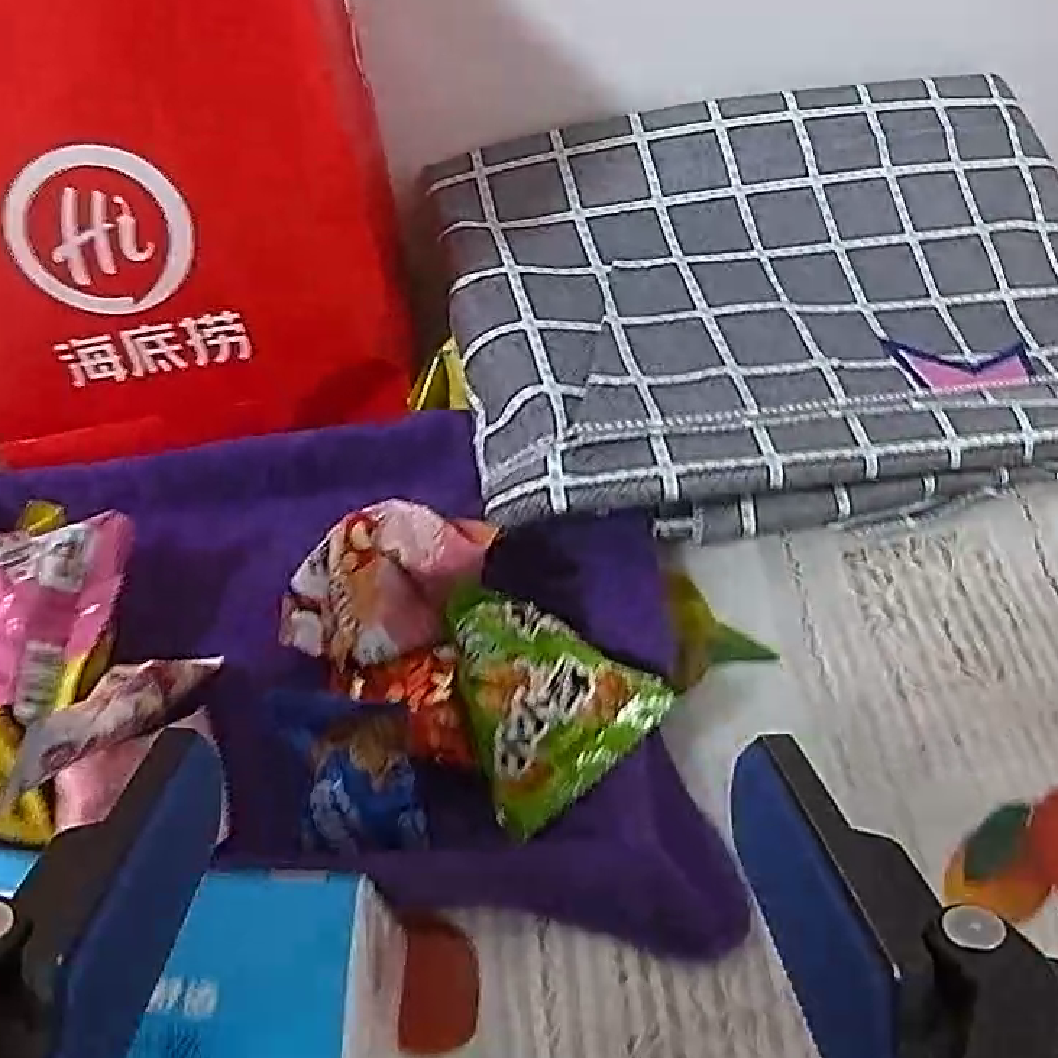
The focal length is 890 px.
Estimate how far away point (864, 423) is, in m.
0.34
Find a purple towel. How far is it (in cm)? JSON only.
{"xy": [226, 518], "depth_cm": 41.9}
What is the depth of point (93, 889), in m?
0.08
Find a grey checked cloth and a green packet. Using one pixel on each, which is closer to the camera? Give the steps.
Grey checked cloth: at (837, 303), depth: about 39.1 cm
Green packet: at (556, 708), depth: about 27.8 cm
Comparison: 27.8 < 39.1
Closer: green packet
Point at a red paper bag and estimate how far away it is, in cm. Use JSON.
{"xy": [106, 159], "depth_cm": 30.8}
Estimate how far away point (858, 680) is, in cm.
32.0
